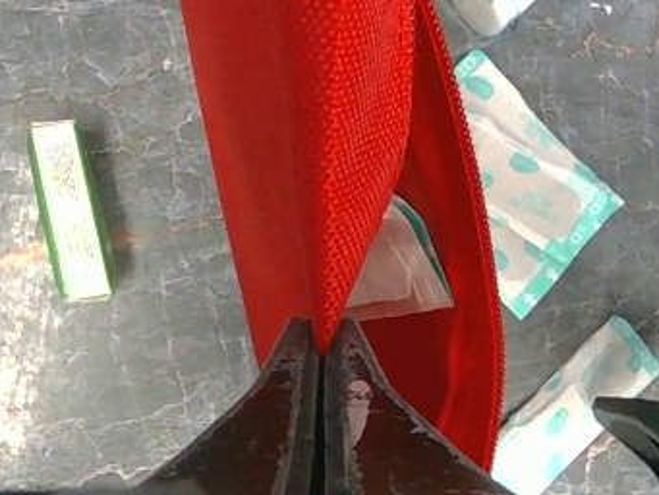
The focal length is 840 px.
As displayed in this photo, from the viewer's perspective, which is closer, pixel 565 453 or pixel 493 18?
pixel 493 18

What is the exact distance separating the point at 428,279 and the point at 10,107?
189mm

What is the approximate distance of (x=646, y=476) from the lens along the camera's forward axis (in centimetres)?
34.6

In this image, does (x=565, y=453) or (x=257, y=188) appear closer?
(x=257, y=188)

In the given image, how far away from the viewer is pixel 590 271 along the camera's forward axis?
337 mm

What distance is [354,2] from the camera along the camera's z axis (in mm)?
106

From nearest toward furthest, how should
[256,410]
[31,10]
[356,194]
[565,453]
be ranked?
1. [256,410]
2. [356,194]
3. [31,10]
4. [565,453]

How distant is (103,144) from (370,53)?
0.20 metres

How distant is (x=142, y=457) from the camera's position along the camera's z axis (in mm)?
307

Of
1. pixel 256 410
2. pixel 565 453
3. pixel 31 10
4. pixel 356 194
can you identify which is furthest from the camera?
pixel 565 453

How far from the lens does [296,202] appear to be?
119 mm

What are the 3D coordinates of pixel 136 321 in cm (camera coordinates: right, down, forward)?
(-7.0, 2.7, 30.5)

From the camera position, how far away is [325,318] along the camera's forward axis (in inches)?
4.89

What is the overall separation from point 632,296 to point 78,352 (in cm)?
21.9

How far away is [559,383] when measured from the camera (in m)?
0.33

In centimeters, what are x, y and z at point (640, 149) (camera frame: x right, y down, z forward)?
(12.6, -4.0, 33.8)

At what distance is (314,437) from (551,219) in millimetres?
251

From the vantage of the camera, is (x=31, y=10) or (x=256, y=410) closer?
(x=256, y=410)

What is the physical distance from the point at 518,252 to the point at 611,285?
44mm

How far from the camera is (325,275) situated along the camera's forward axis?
0.398 ft

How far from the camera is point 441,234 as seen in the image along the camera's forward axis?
0.17m

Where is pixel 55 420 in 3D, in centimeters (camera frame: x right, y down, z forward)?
(-9.9, 6.2, 30.1)

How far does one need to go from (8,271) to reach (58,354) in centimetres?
3.4
